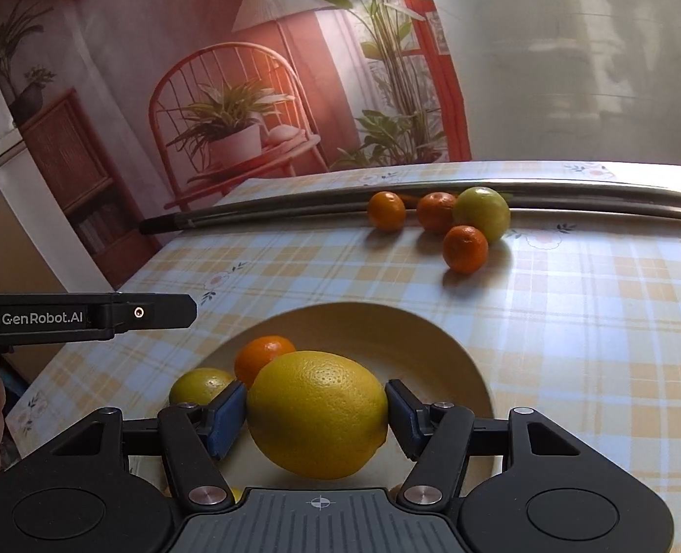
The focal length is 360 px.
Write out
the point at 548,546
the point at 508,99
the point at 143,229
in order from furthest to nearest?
1. the point at 508,99
2. the point at 143,229
3. the point at 548,546

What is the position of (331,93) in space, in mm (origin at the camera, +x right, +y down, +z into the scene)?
(-19, -508, 930)

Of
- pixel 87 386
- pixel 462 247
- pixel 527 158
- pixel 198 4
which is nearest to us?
pixel 462 247

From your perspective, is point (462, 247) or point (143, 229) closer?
point (462, 247)

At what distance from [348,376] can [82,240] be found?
106.2 centimetres

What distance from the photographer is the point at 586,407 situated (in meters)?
0.153

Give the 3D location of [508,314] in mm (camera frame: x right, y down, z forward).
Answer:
(112, 24, 225)

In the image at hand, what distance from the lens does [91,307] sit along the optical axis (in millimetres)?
121

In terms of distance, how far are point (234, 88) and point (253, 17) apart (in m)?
0.208

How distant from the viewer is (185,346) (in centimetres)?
30.3

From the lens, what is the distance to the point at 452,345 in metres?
0.186

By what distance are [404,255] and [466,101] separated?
3.728 feet

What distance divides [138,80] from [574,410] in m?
1.036

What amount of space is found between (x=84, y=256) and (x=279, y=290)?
0.911 metres

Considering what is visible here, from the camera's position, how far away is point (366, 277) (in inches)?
12.02

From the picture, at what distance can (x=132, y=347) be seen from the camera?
1.078 ft

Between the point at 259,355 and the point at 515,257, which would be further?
the point at 515,257

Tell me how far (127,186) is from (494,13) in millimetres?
1294

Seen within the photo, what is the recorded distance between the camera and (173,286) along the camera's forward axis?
15.91 inches

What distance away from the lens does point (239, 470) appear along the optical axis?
184mm

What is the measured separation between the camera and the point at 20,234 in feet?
2.695

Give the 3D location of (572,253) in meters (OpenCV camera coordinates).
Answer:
(0.184, -0.021, 0.249)
